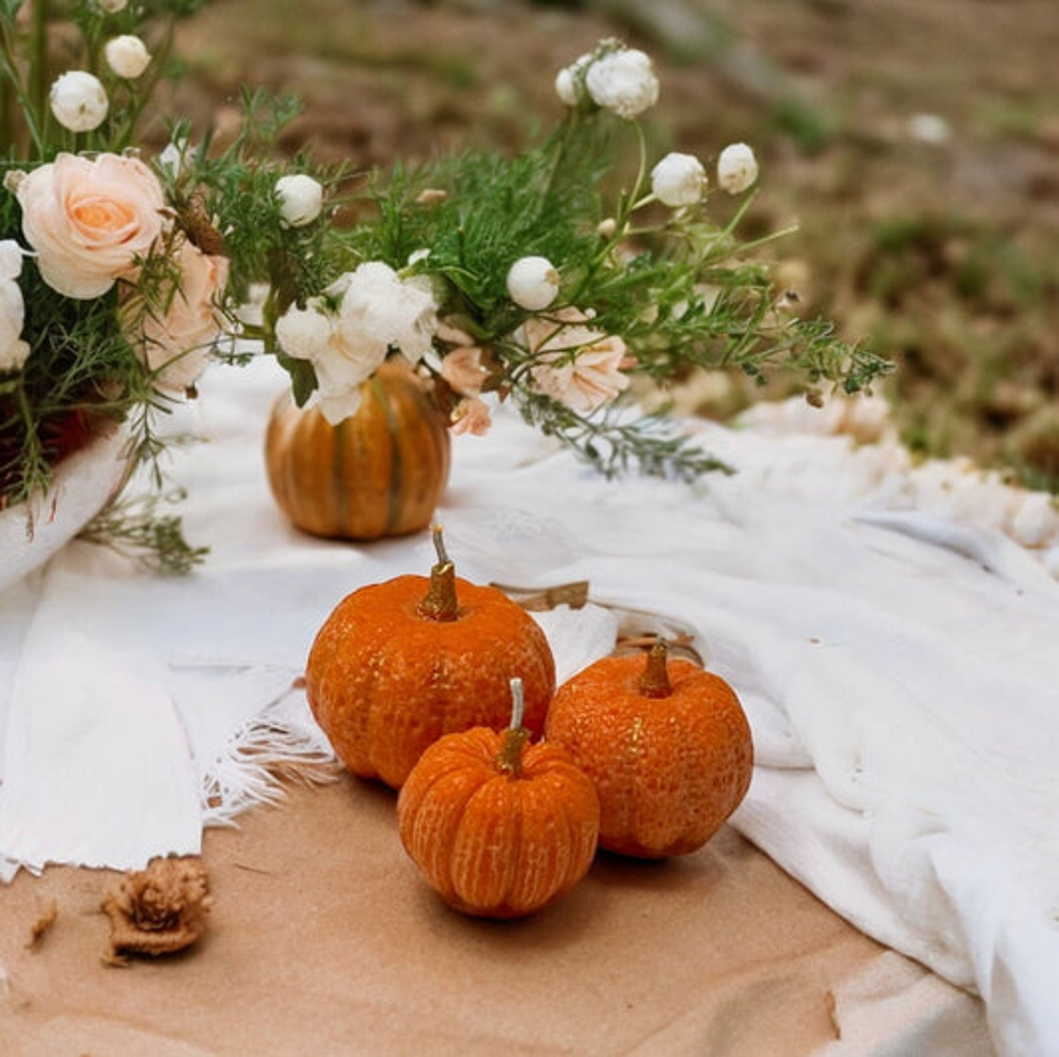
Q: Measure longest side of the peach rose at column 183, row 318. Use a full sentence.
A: End to end, the peach rose at column 183, row 318 spans about 6.2 cm.
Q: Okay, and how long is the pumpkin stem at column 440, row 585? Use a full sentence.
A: End to end, the pumpkin stem at column 440, row 585 spans about 3.9 cm.
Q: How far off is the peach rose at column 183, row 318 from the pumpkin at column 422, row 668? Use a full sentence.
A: A string stretched from the pumpkin at column 422, row 668 to the peach rose at column 183, row 318 would measure 19.5 cm.
